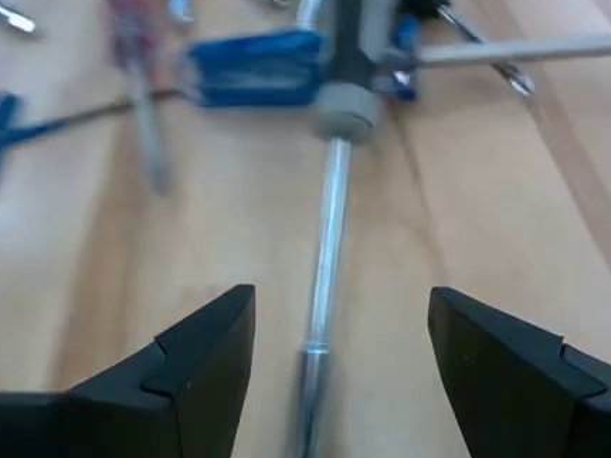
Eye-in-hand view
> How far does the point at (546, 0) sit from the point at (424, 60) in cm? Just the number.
7.7
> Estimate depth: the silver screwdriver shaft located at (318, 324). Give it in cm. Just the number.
13.6
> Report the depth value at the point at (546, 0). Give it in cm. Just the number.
20.1
